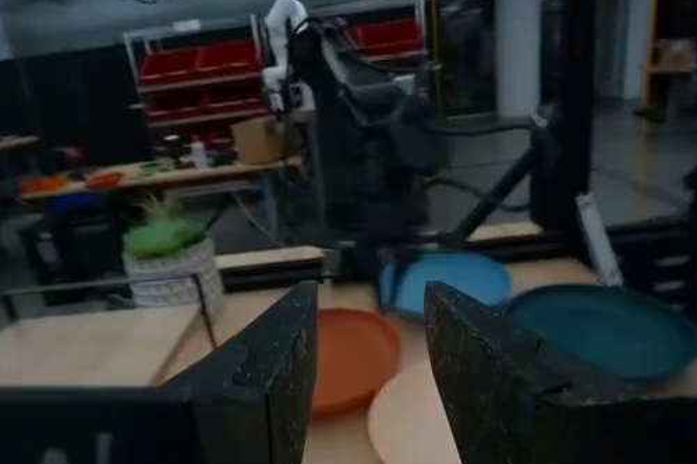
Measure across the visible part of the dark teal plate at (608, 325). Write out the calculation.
Real span ≈ 18.8 cm
Edges: (537, 288), (689, 364)
Span in the image = √((689 - 537)² + (364 - 288)²) = 170 px
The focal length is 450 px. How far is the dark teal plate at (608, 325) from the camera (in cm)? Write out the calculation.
Depth = focal length × real span / span in the image = 450 × 18.8 / 170 = 49.8 cm
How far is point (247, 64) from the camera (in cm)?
355.3
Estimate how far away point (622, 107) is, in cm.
473.2
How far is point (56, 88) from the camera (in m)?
3.468
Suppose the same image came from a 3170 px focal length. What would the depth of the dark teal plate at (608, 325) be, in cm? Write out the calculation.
Depth = focal length × real span / span in the image = 3170 × 18.8 / 170 = 350.6 cm
